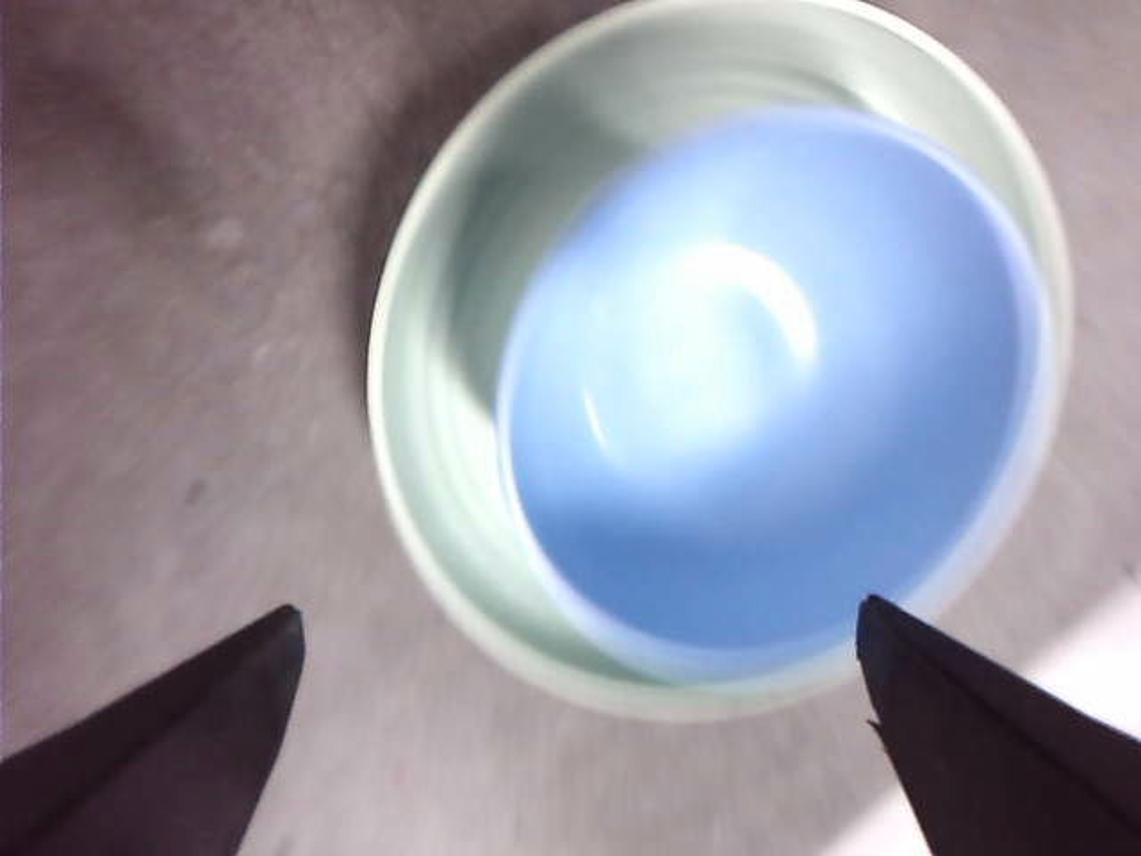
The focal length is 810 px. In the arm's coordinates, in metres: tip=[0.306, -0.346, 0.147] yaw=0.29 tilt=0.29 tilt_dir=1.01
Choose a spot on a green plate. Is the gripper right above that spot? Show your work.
Green plate: pixel (448, 393)
Going straight down, the gripper lands at: (524, 506)
Error right in the picture ≈ -0.015 m
Error up in the picture ≈ 0.023 m
Picture right, in the arm's axes = (cos(yaw), sin(yaw)) = (cos(0.29), sin(0.29)) = (0.958, 0.286)
Picture up, in the arm's axes = (-sin(yaw), cos(yaw)) = (-0.286, 0.958)
Move = error right × picture right + error up × picture up = -0.015 × (0.958, 0.286) + 0.023 × (-0.286, 0.958) = (-0.021, 0.018) m
Target = tip + move = (0.306, -0.346) + (-0.021, 0.018) = (0.285, -0.328) m
Distance to move = √((-0.021)² + 0.018²) = 0.028 m
Lined up (within 0.02 m)? 0.028 ≥ 0.02, so no
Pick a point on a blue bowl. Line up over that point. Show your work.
Blue bowl: pixel (765, 375)
Going straight down, the gripper lands at: (524, 506)
Error right in the picture ≈ 0.077 m
Error up in the picture ≈ 0.025 m
Picture right, in the arm's axes = (cos(yaw), sin(yaw)) = (cos(0.29), sin(0.29)) = (0.958, 0.286)
Picture up, in the arm's axes = (-sin(yaw), cos(yaw)) = (-0.286, 0.958)
Move = error right × picture right + error up × picture up = 0.077 × (0.958, 0.286) + 0.025 × (-0.286, 0.958) = (0.067, 0.046) m
Target = tip + move = (0.306, -0.346) + (0.067, 0.046) = (0.373, -0.300) m
Distance to move = √(0.067² + 0.046²) = 0.081 m
Lined up already (within 0.02 m)? 0.081 ≥ 0.02, so no
